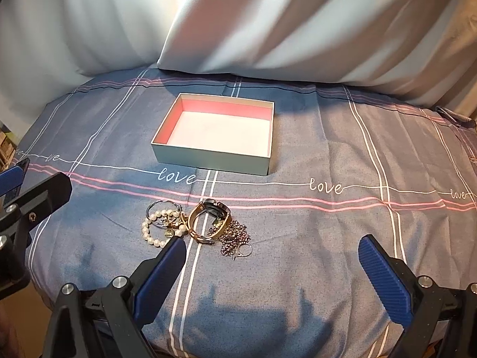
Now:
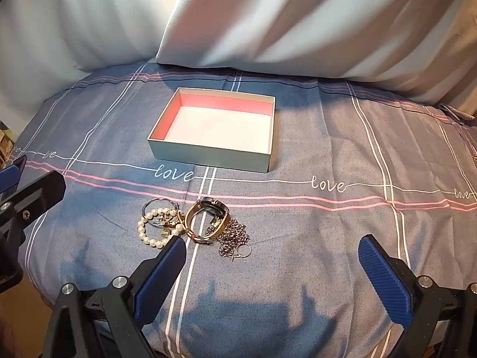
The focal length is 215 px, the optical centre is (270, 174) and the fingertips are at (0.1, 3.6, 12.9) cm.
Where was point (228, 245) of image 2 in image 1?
[229, 244]
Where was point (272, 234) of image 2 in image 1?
[272, 234]
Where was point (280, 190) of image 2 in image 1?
[279, 192]
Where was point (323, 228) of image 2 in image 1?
[321, 228]
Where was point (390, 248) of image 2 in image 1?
[387, 247]
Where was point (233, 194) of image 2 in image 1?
[234, 196]
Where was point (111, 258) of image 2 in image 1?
[117, 258]
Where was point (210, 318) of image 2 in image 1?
[212, 315]
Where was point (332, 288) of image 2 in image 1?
[331, 286]
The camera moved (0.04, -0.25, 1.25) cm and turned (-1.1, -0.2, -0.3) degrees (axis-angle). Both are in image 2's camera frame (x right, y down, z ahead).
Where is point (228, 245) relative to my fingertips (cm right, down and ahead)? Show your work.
In image 1: (229, 244)
Lens distortion: small
Without the rotation = (229, 244) rotated by (1.1, 0.2, 0.3) degrees = (230, 239)
Shift in y = 239 - 245 = -6 px, too small to triangulate
Depth ≈ 26.5 cm
Right of the camera ≈ -5.5 cm
Down from the camera ≈ 9.1 cm
From the fingertips = (right, down, depth) - fingertips = (-5.5, 9.1, 26.5) - (0.1, 3.6, 12.9) = (-5.6, 5.5, 13.6) cm
If I closed now, would that point be between the fingertips? no
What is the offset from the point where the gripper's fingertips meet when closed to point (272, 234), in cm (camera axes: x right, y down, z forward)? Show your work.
In image 1: (272, 234)
Lens distortion: small
Without the rotation = (272, 234) rotated by (1.1, 0.2, 0.3) degrees = (272, 230)
Shift in y = 230 - 234 = -4 px, too small to triangulate
Depth ≈ 28.1 cm
Right of the camera ≈ 0.3 cm
Down from the camera ≈ 8.0 cm
From the fingertips = (right, down, depth) - fingertips = (0.3, 8.0, 28.1) - (0.1, 3.6, 12.9) = (0.2, 4.4, 15.2) cm
If I closed now, would that point be between the fingertips? no
